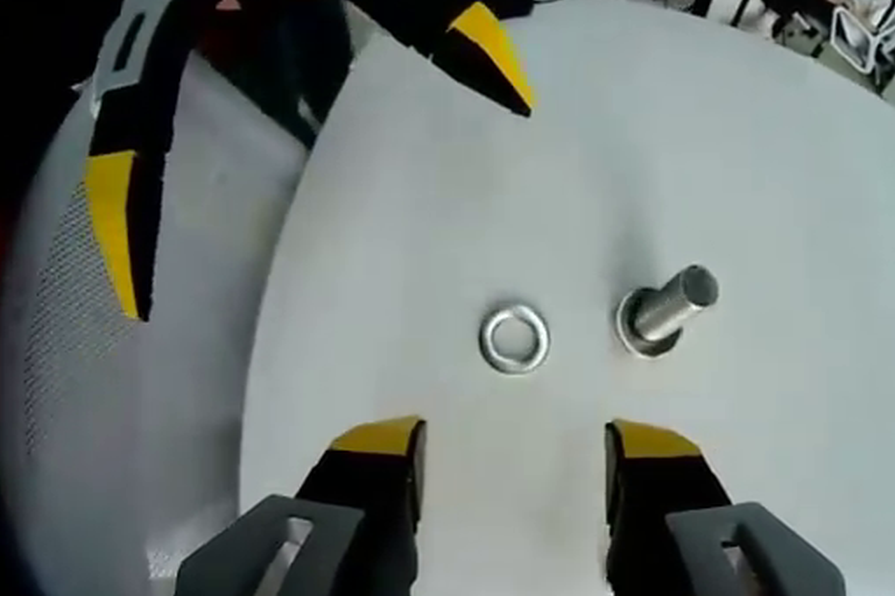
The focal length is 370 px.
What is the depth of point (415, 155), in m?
0.235
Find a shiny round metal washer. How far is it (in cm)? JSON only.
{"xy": [507, 363], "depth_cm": 18.1}
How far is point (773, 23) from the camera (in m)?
1.230
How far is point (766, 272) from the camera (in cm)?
19.9
